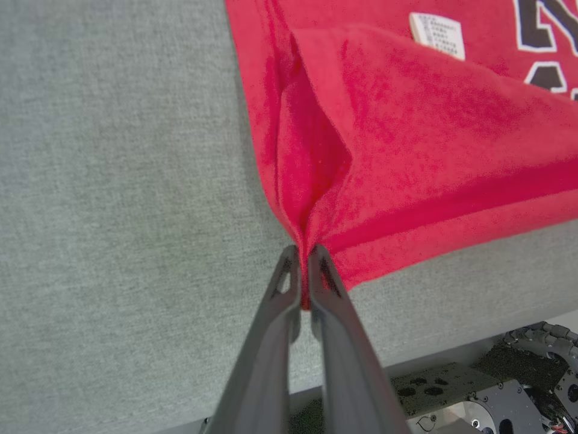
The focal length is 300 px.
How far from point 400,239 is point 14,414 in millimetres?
174

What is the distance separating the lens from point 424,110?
0.12 meters

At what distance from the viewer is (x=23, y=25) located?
102 mm

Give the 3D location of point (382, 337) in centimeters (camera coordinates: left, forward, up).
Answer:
(-4.8, 15.5, -6.2)

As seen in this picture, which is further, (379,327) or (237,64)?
(379,327)

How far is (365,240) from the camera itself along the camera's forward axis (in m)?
0.13

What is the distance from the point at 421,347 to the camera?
163 mm

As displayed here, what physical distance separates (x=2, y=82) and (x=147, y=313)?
9.7cm

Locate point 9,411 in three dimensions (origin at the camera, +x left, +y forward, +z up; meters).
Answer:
(0.110, 0.115, -0.077)

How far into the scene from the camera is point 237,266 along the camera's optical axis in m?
0.12

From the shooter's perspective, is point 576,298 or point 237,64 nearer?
point 237,64

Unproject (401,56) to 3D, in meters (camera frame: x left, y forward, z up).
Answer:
(-0.046, 0.117, 0.065)

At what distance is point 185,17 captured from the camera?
108 mm

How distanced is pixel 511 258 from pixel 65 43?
23.1 centimetres

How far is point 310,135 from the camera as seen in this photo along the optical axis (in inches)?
4.61

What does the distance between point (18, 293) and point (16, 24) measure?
0.320 feet

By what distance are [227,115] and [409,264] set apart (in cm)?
10.3

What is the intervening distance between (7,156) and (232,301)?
9.6cm

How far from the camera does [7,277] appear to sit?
10.9cm

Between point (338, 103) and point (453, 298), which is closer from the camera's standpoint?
point (338, 103)

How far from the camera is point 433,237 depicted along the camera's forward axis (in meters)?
0.14
